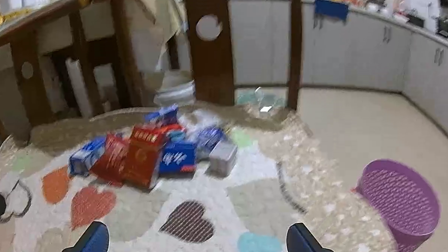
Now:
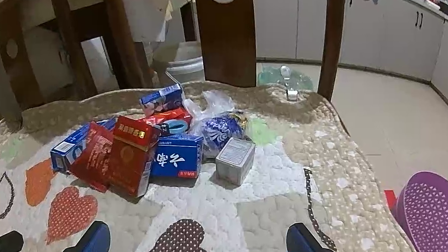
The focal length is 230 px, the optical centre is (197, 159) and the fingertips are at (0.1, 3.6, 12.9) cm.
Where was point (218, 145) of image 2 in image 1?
[208, 148]
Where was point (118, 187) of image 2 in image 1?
[133, 182]
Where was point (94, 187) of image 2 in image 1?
[112, 184]
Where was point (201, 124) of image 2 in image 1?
[195, 134]
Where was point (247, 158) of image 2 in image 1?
[232, 154]
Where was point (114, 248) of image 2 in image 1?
[134, 226]
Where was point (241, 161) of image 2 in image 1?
[228, 156]
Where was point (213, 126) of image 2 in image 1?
[204, 134]
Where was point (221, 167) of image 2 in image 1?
[213, 162]
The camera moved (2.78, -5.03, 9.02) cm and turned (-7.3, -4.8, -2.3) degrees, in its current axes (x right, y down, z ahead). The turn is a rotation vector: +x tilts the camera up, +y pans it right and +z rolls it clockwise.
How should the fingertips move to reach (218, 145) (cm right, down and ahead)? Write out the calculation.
In image 1: (208, 148)
Lens distortion: small
Corrected for the turn = (208, 148) rotated by (7.3, 4.8, 2.3) degrees = (229, 119)
Disparity in y = 119 − 145 = -26 px
Pixels from centre = 119 − 159 = -40 px
Depth = (focal length × move down − pixels from centre × move ahead) ÷ disparity = (230 × (-5.03) − (-40) × 9.02) ÷ (-26) = (-1156.9 − (-360.8)) ÷ (-26) = -796.1 ÷ (-26) = 30.6 cm
Right of the camera = (x − centre x) × depth ÷ focal length = (218 − 197) × 30.6 ÷ 230 = 2.8 cm
Down from the camera = (y − centre y) × depth ÷ focal length = (145 − 159) × 30.6 ÷ 230 = -1.9 cm
Offset = (right, down, depth) − fingertips = (2.8, -1.9, 30.6) − (0.1, 3.6, 12.9) = (2.7, -5.5, 17.7) cm
Would the fingertips close on that exact spot? no
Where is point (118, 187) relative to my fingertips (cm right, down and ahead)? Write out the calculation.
In image 1: (133, 182)
Lens distortion: small
Corrected for the turn = (133, 182) rotated by (7.3, 4.8, 2.3) degrees = (153, 150)
Disparity in y = 150 − 187 = -37 px
Pixels from centre = 150 − 159 = -9 px
Depth = (focal length × move down − pixels from centre × move ahead) ÷ disparity = (230 × (-5.03) − (-9) × 9.02) ÷ (-37) = (-1156.9 − (-81.18)) ÷ (-37) = -1075.72 ÷ (-37) = 29.1 cm
Right of the camera ≈ -10.5 cm
Down from the camera ≈ 3.8 cm
Offset = (right, down, depth) − fingertips = (-10.5, 3.8, 29.1) − (0.1, 3.6, 12.9) = (-10.6, 0.2, 16.2) cm
Would the fingertips close on that exact spot? no
